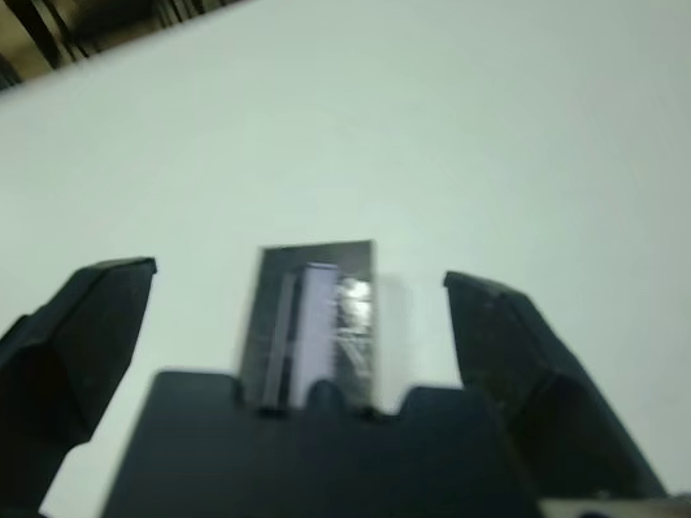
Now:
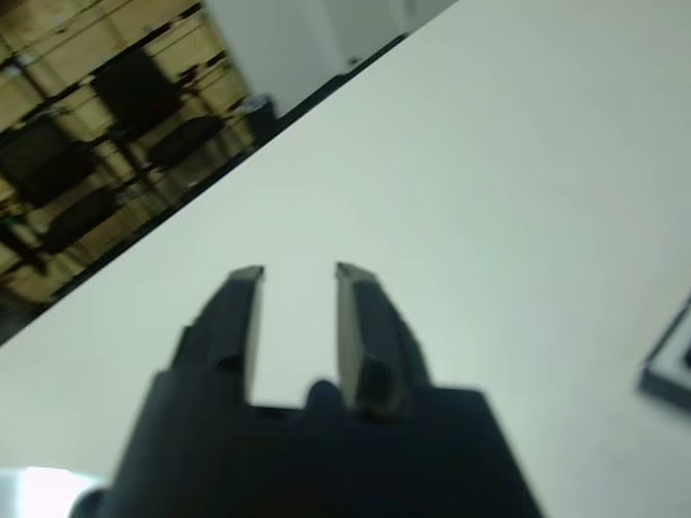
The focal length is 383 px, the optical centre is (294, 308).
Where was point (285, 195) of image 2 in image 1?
[364, 19]
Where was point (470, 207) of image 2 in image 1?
[594, 94]
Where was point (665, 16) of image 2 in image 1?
out of view
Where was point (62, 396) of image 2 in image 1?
[42, 163]
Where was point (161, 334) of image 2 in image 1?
[171, 130]
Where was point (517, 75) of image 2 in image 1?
out of view
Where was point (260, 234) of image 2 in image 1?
[321, 54]
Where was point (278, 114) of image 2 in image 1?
out of view
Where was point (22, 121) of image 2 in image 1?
out of view
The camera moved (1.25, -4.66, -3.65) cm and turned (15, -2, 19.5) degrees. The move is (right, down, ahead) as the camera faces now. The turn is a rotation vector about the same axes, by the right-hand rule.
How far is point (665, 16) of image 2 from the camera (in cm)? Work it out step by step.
Same point in image 1: out of view, so can't triangulate
Depth by eye ≈ 36.7 cm
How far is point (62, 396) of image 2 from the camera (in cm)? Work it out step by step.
Same point in image 1: (42, 163)
Lens distortion: small
Without the rotation = (42, 163) rotated by (-15, 2, -19.5) degrees = (53, 353)
Shift in y = 353 - 396 = -43 px
Pixels from centre = 353 - 308 = 45 px
Depth = (focal length × move down - pixels from centre × move ahead) / shift = (383 × (-4.66) - 45 × (-3.65)) / (-43) = (-1784.78 - (-164.25)) / (-43) = -1620.53 / (-43) = 37.7 cm
